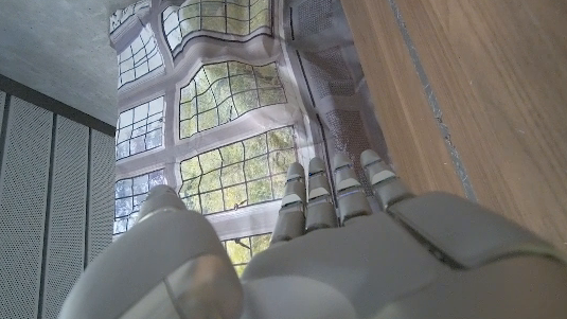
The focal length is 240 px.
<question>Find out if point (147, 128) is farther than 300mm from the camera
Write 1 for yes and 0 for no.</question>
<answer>1</answer>
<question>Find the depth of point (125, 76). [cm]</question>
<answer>87.5cm</answer>
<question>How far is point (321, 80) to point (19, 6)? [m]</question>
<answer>1.174m</answer>
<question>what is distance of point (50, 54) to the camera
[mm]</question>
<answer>1086mm</answer>
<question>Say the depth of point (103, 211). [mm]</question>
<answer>1436mm</answer>
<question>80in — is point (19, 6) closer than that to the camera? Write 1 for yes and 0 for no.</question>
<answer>1</answer>
